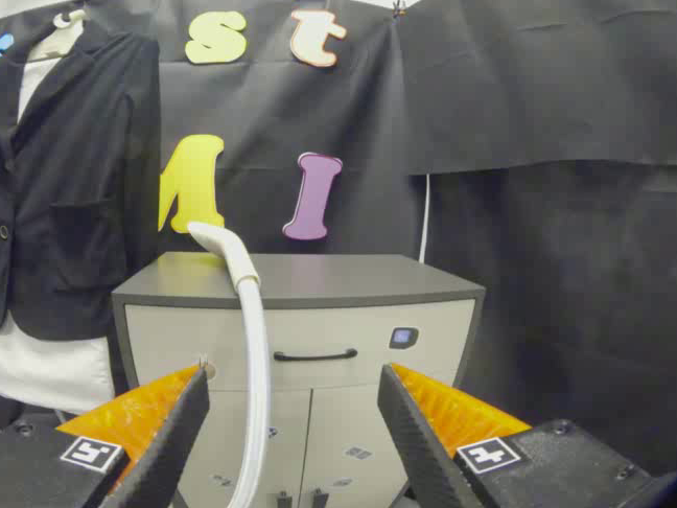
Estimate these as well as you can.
> Looking at this photo, what's the depth of the white shirt? (Unit: meters)
If something is missing from the image, reply "None".
around 0.356 m
> How much distance separates the camera from the spot at (541, 443)? (Unit: meters)
around 0.071 m
> In this picture, how far from the camera is the spot at (322, 166)? (Unit: meters)
around 1.035 m
> In this picture, how far from the camera is the dark jacket? (Unit: meters)
If something is missing from the image, reply "None".
around 0.369 m
> How much distance lies between the spot at (447, 298) and the cabinet at (354, 349), point to point? (Unit: meters)
If something is missing from the image, reply "None".
around 0.160 m
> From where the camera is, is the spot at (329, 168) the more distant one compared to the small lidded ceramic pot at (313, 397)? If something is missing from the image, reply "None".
None
